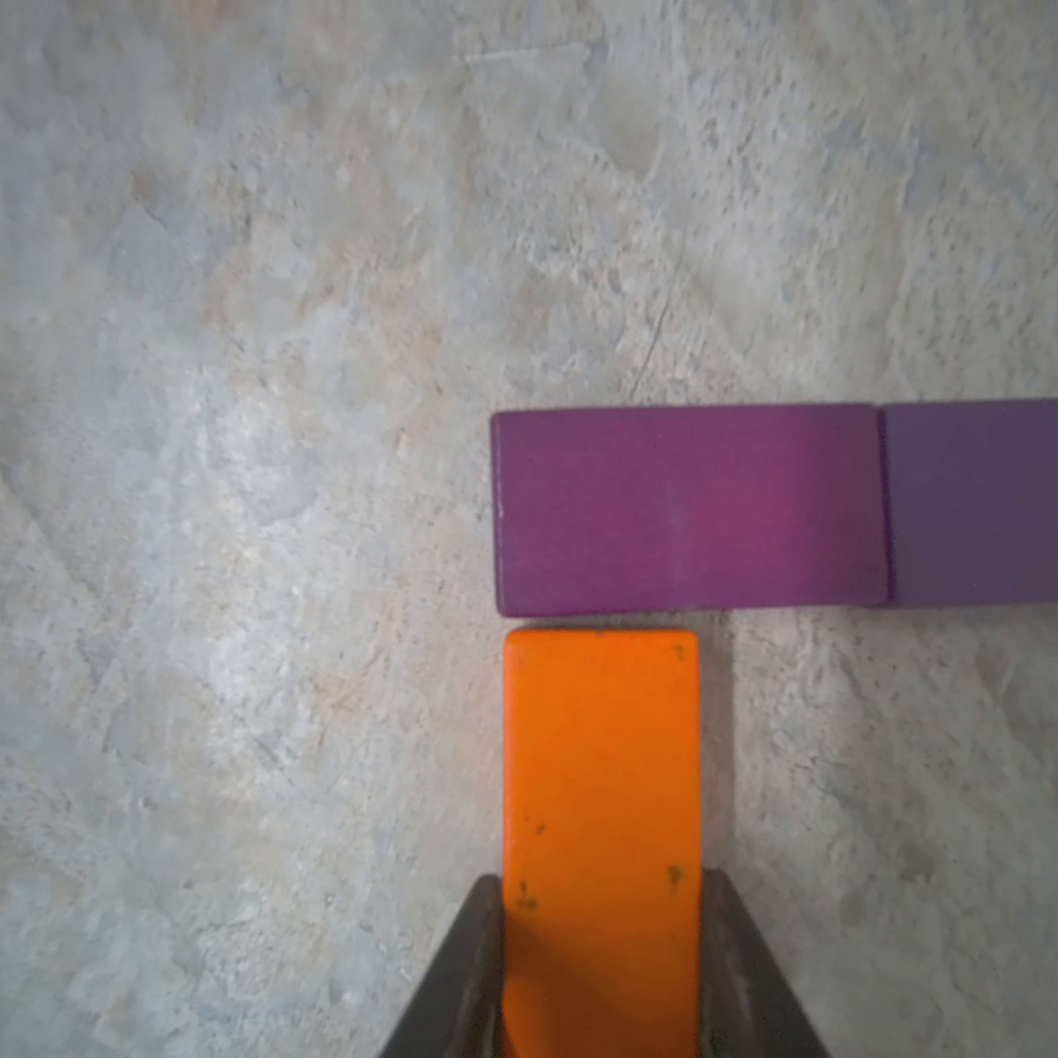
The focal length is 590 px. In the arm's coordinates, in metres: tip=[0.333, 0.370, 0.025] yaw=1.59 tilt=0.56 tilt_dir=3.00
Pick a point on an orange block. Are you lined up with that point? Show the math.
Orange block: at (601, 778)
Going straight down, the gripper lands at: (598, 899)
Offset right in the picture ≈ -0.001 m
Offset up in the picture ≈ 0.020 m
Picture right, in the arm's axes = (cos(yaw), sin(yaw)) = (cos(1.59), sin(1.59)) = (-0.019, 1.000)
Picture up, in the arm's axes = (-sin(yaw), cos(yaw)) = (-1.000, -0.019)
Move = offset right × picture right + offset up × picture up = -0.001 × (-0.019, 1.000) + 0.020 × (-1.000, -0.019) = (-0.020, -0.001) m
Goal = tip + move = (0.333, 0.370) + (-0.020, -0.001) = (0.313, 0.369) m
Length of the move = √((-0.020)² + (-0.001)²) = 0.02002 m
Lined up (within 0.02 m)? 0.02002 ≥ 0.02, so no
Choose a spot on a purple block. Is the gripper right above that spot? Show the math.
Purple block: at (688, 509)
Going straight down, the gripper lands at: (598, 899)
Offset right in the picture ≈ 0.013 m
Offset up in the picture ≈ 0.058 m
Picture right, in the arm's axes = (cos(yaw), sin(yaw)) = (cos(1.59), sin(1.59)) = (-0.019, 1.000)
Picture up, in the arm's axes = (-sin(yaw), cos(yaw)) = (-1.000, -0.019)
Move = offset right × picture right + offset up × picture up = 0.013 × (-0.019, 1.000) + 0.058 × (-1.000, -0.019) = (-0.058, 0.012) m
Goal = tip + move = (0.333, 0.370) + (-0.058, 0.012) = (0.275, 0.382) m
Length of the move = √((-0.058)² + 0.012²) = 0.059 m
Lined up (within 0.02 m)? 0.059 ≥ 0.02, so no
